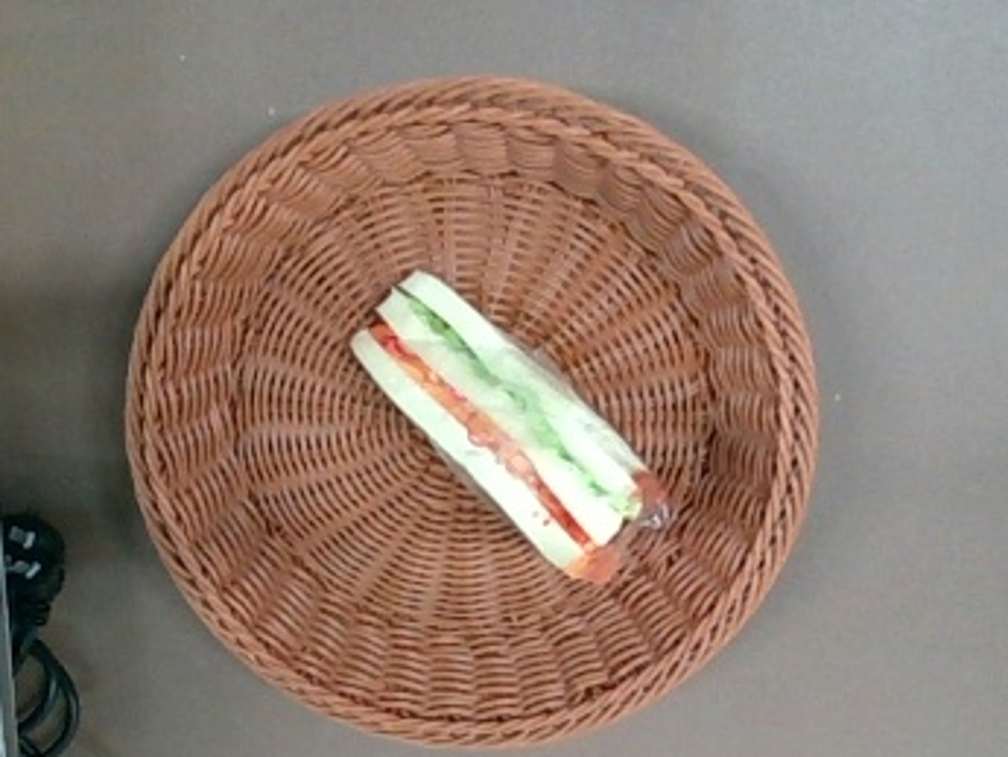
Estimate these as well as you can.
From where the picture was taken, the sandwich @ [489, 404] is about 44 centimetres away.
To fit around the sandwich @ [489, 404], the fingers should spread 5 centimetres.
